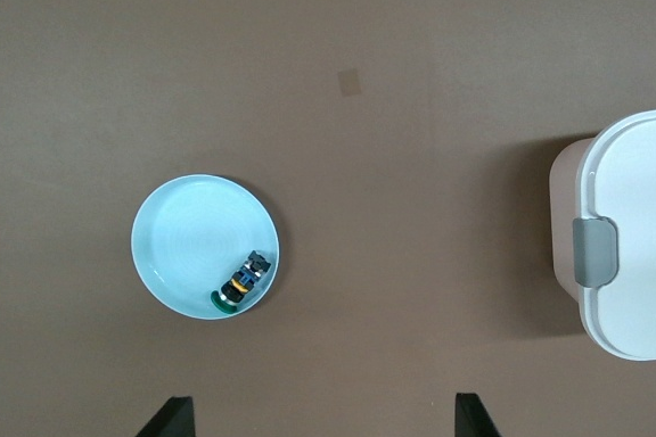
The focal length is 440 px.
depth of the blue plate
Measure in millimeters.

roughly 562 millimeters

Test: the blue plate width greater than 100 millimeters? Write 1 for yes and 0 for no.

1

